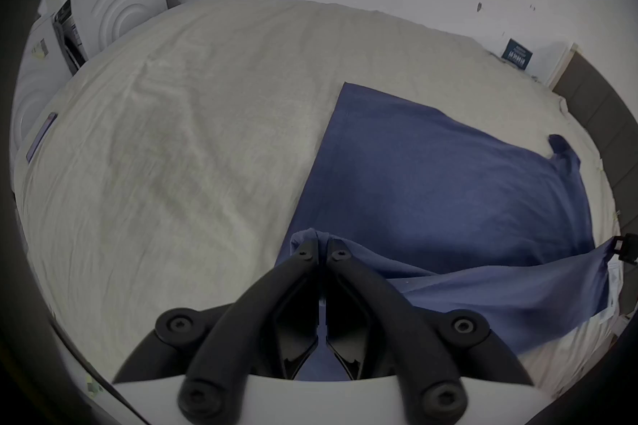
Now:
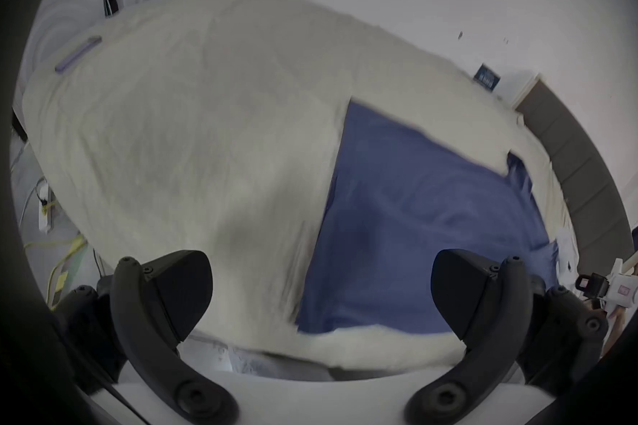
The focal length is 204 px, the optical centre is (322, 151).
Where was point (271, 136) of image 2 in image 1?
[166, 292]
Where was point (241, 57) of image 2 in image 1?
[148, 128]
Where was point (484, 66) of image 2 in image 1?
[512, 41]
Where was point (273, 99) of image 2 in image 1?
[170, 212]
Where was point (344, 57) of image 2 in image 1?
[311, 76]
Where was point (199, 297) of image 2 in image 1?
on the gripper
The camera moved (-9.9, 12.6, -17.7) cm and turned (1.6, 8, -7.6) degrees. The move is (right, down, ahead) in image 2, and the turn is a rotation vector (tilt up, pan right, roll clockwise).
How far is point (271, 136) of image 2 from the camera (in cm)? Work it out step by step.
In image 1: (166, 292)
Lens distortion: too large to triangulate
Depth ≈ 26.7 cm
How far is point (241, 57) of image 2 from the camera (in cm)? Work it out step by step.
In image 1: (148, 128)
Lens distortion: too large to triangulate
Depth ≈ 35.7 cm
